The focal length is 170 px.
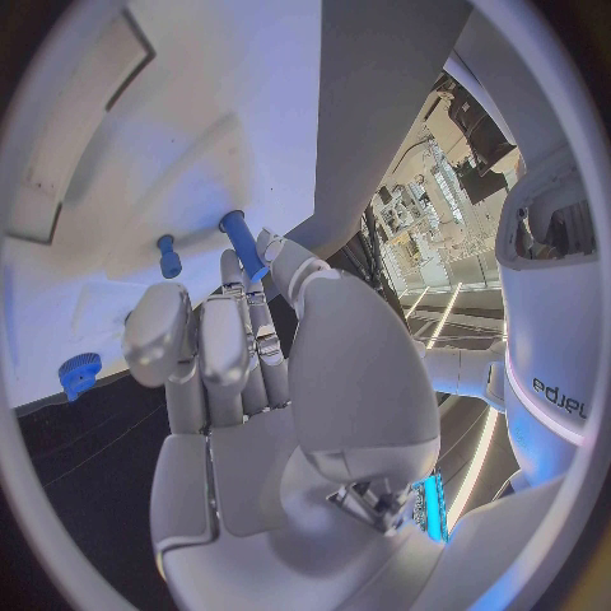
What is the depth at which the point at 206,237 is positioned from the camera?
0.12m

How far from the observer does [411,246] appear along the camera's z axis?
2694 millimetres

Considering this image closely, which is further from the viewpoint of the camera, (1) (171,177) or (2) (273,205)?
(2) (273,205)

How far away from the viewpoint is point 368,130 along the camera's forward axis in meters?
0.12

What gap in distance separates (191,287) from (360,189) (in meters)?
0.26

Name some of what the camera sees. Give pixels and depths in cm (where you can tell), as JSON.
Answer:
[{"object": "board", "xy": [191, 116]}, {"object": "tilted blue peg", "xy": [242, 243], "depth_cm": 11.4}, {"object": "shorter blue peg", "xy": [166, 253], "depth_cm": 8.4}]

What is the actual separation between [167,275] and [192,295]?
4.41 inches

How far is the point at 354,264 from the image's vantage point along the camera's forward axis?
66.0 cm

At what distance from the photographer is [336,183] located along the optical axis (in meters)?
0.18

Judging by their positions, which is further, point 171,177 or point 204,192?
point 204,192

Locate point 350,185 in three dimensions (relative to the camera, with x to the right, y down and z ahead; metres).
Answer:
(0.071, -0.132, 0.209)

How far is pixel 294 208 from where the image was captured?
17.8 centimetres

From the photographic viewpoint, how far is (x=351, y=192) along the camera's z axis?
0.23 m

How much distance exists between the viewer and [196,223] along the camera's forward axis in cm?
9.9

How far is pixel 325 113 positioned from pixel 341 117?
19mm

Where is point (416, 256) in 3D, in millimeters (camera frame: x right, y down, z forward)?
(2170, -719, 2691)

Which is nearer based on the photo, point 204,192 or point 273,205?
point 204,192
